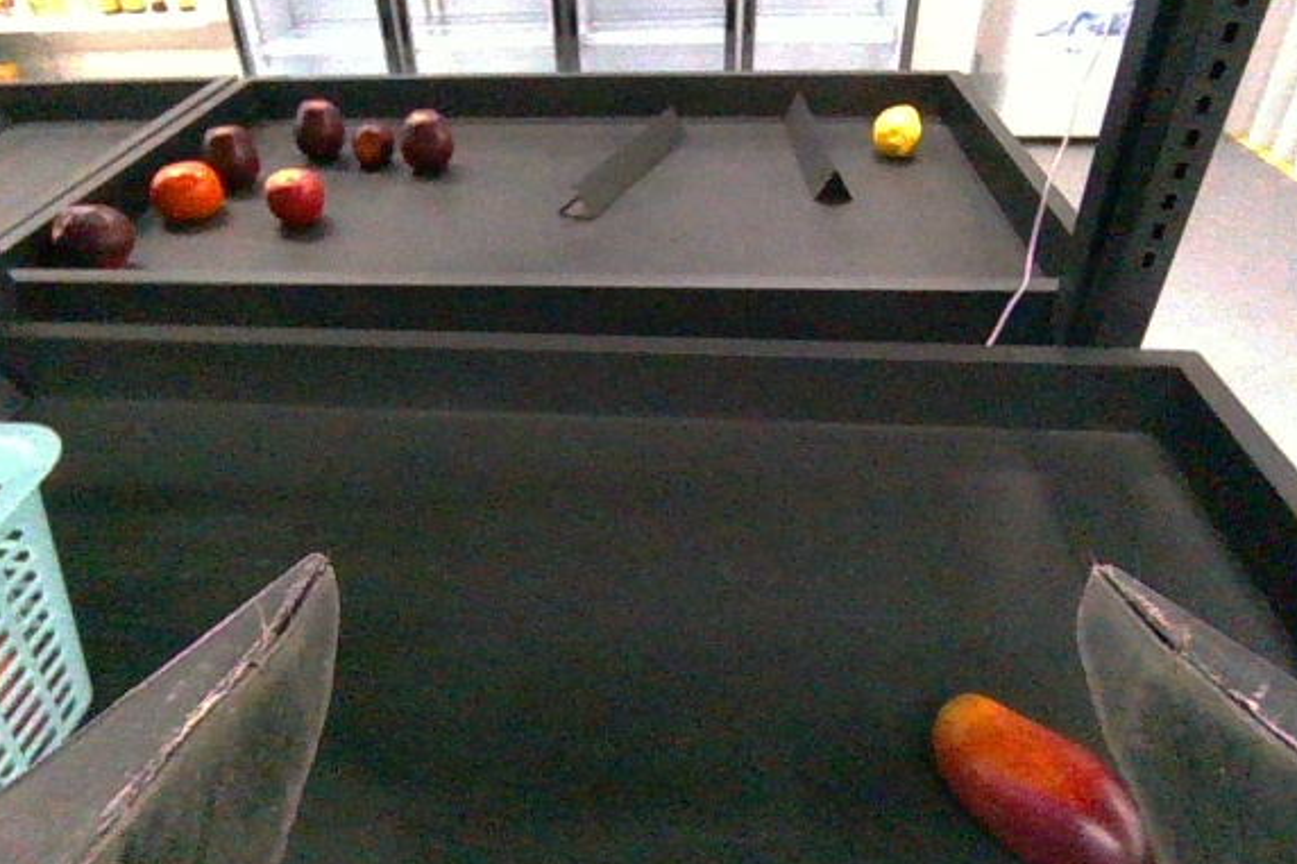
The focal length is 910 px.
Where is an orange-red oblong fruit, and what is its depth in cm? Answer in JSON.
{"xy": [1039, 792], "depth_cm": 46.2}
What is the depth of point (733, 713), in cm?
55.8
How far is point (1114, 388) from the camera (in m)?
0.77
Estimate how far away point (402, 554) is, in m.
0.68
